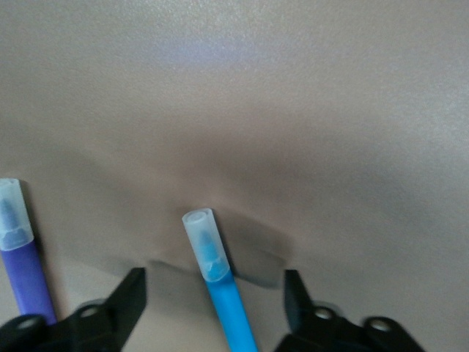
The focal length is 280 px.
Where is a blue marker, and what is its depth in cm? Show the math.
Location: (227, 304)
Opposite edges: (207, 287), (233, 278)
Size in the image = sqrt((233 - 207)**2 + (287 - 278)**2) = 28 px
Real size ~ 1.4 cm
Distance from the camera = focal length * real size / size in the image = 280 * 1.4 / 28 = 14.0 cm
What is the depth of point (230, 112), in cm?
12.8
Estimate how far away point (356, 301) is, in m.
0.157
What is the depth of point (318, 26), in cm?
11.4
